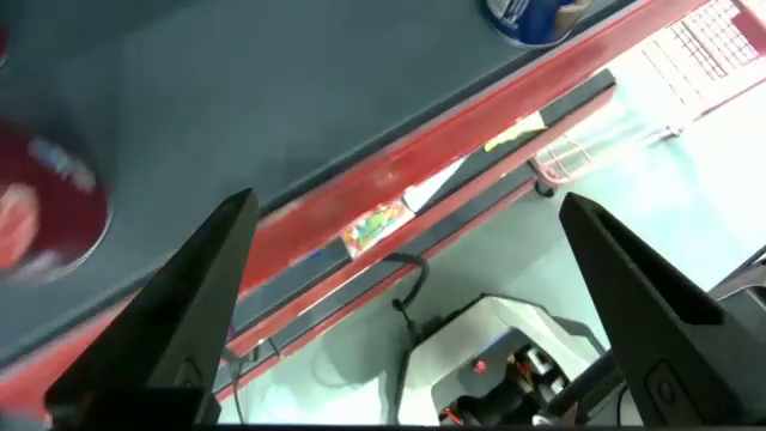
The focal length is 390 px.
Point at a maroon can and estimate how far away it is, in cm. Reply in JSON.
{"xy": [54, 202], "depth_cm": 17.1}
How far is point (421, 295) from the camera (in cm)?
112.5
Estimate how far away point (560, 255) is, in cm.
124.3
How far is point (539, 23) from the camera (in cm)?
24.8
